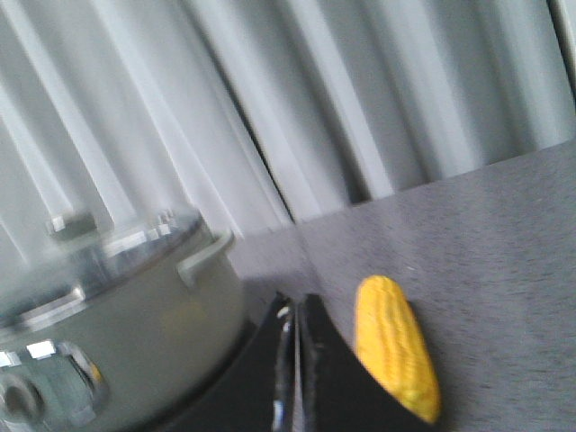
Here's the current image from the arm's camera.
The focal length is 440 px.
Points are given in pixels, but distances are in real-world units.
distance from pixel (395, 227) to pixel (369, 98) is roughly 0.219 m
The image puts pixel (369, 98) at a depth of 0.684 m.
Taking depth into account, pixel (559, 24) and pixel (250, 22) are 0.423 m apart.
